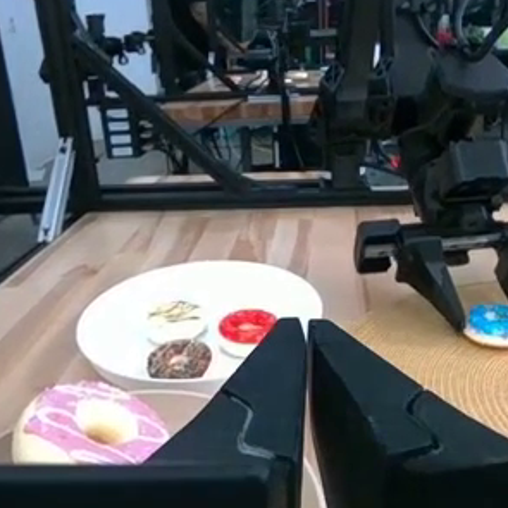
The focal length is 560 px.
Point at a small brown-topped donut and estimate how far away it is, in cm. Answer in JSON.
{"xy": [181, 359], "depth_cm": 39.7}
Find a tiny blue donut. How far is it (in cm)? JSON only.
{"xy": [495, 319], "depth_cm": 42.1}
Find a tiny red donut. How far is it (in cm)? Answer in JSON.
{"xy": [247, 324], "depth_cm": 43.3}
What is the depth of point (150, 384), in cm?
37.0
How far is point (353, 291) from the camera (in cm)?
51.8
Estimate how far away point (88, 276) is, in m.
0.592
